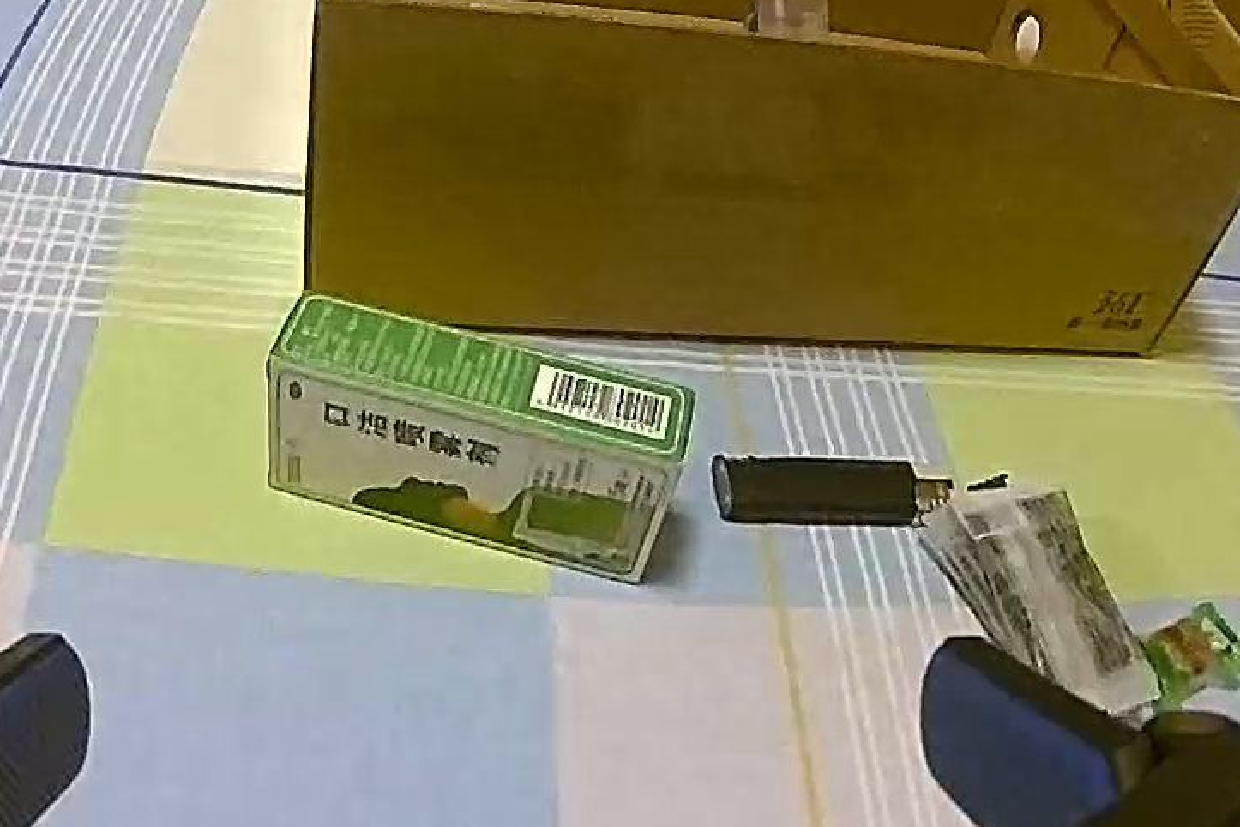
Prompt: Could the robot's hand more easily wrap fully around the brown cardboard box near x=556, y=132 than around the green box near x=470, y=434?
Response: no

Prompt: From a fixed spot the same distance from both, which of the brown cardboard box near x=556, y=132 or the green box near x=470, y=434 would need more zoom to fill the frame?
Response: the green box

